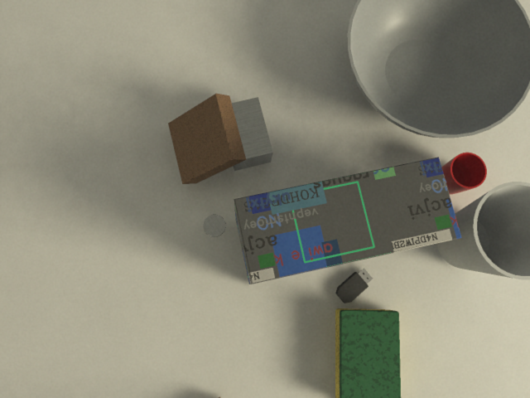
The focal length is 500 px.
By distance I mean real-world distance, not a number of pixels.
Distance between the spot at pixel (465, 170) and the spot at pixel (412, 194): 16 centimeters
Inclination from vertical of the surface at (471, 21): 40 degrees
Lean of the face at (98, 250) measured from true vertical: 90 degrees
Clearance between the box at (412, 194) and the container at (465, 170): 5 centimeters
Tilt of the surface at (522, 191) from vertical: 7 degrees
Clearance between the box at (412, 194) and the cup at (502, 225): 2 centimeters
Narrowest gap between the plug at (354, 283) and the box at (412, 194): 1 centimeter
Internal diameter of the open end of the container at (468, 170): 3 centimeters
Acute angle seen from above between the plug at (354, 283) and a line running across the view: 40 degrees
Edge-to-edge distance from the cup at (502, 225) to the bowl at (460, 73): 6 centimeters
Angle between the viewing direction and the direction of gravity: 10 degrees
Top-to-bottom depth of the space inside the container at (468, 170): 4 centimeters
